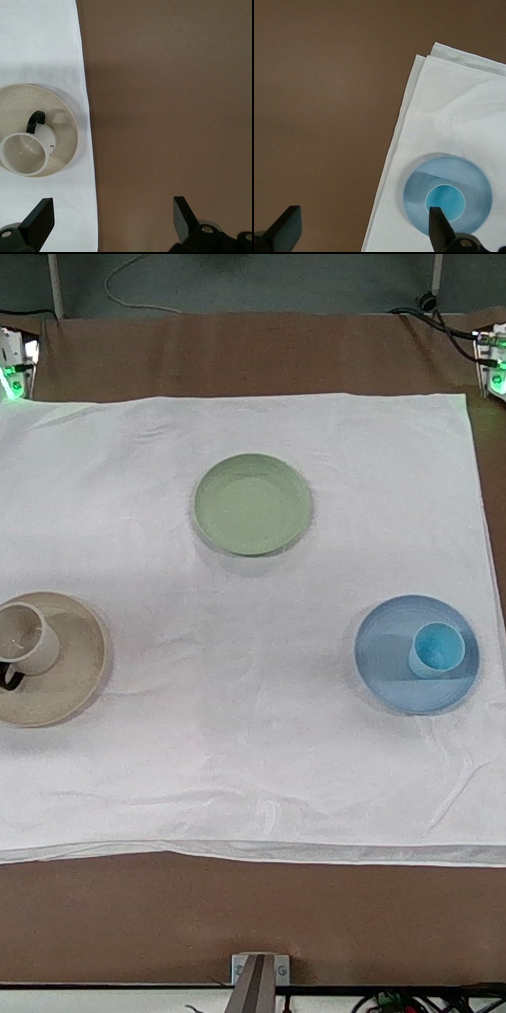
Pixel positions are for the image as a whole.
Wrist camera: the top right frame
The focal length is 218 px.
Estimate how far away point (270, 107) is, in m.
0.53
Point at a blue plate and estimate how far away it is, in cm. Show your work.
Position in the image: (478, 182)
Endpoints: (402, 196), (491, 193)
Size in the image = √((491 - 402)² + (196 - 193)²) = 89 px
Actual size ≈ 19.8 cm
Distance from the camera = focal length × actual size / size in the image = 218 × 19.8 / 89 = 48.5 cm
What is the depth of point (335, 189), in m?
0.54
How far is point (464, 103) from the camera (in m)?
0.48
